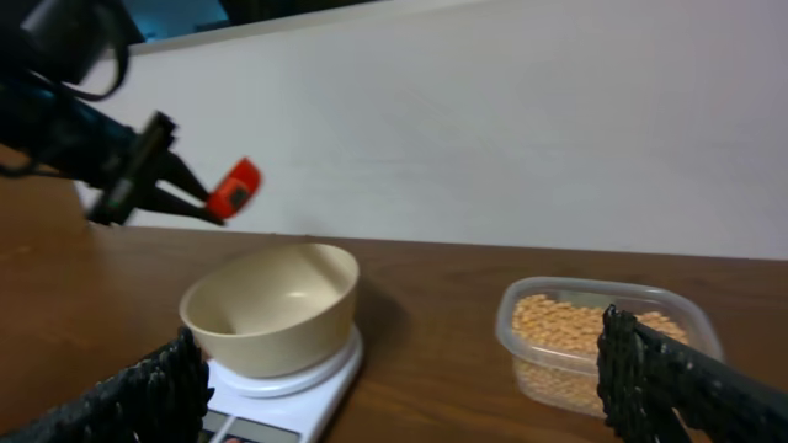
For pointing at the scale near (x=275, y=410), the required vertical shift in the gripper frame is down.
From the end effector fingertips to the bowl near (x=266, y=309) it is 0.383 m.
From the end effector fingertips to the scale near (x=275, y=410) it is 0.294 m.
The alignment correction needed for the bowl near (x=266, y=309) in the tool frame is 0.140 m left and 0.206 m down.
